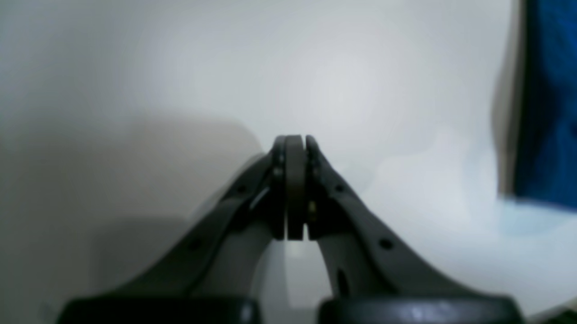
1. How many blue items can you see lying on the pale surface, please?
There is one blue item in view, at the right side.
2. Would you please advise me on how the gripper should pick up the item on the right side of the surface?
Please move the gripper to the right, pinch an edge or fold of the item gently, and lift it slowly.
3. Is the spot at pixel (409,16) nearer to the point the photo was taken from than the spot at pixel (257,182)? Return JSON.
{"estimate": false}
4. Is the spot located at (550,103) in excess of 2 inches from the lens? Return JSON.
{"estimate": true}
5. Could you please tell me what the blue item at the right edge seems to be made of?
Fabric, by the look of it
